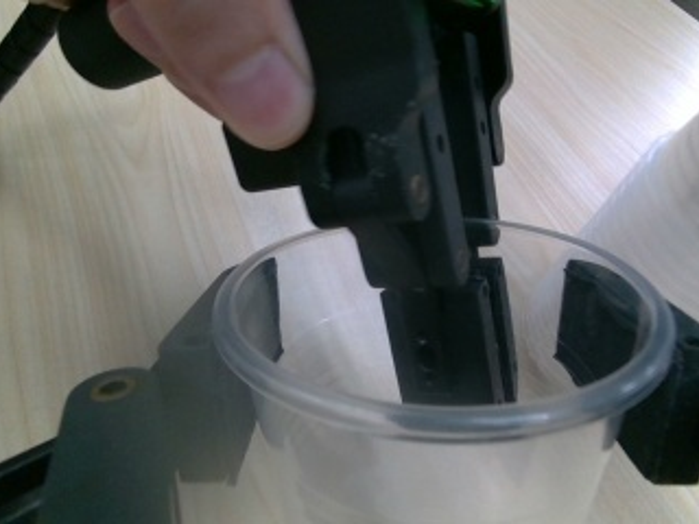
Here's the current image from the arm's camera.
The point at 466,149 sits 11 cm from the camera.
In the depth comparison of the point at 282,346 and the point at 636,330, the closer one is the point at 636,330.
The camera sees the point at 590,356 at a depth of 10 cm.
Seen from the camera, the point at 136,201 lies at a depth of 23 cm.
Measured from the camera, the point at 110,439 is 6 cm away.
The point at 588,199 is at a depth of 27 cm.
The direct distance between the point at 282,346 and the point at 136,201 works out to 14 cm.
